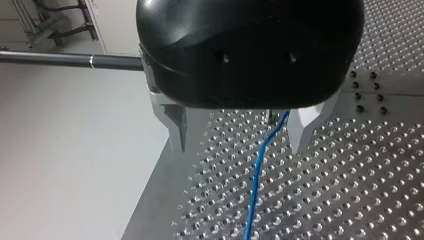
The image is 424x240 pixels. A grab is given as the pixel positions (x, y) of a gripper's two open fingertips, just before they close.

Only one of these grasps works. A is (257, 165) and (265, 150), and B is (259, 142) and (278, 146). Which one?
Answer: B

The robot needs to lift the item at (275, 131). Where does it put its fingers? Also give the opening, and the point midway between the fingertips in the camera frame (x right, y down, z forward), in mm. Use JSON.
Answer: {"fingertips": [[254, 147], [275, 153]], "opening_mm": 28, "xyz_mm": [63, 29, 379]}

